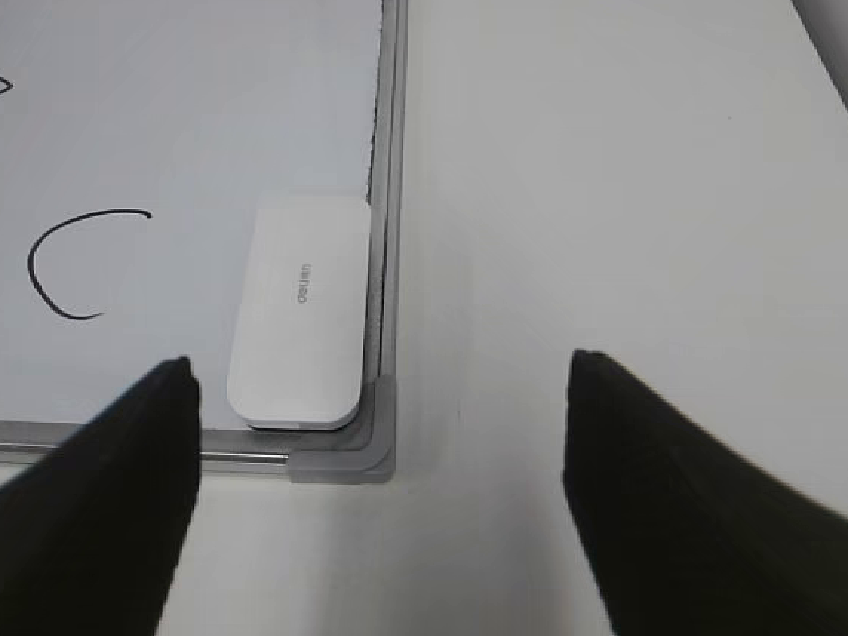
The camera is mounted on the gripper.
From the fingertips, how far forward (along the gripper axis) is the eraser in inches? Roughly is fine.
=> 9 inches
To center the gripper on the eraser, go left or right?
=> left
